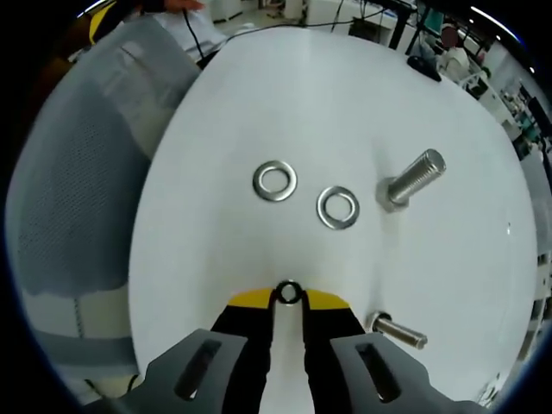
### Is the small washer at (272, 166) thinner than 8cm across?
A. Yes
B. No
A

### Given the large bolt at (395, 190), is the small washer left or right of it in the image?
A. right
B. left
B

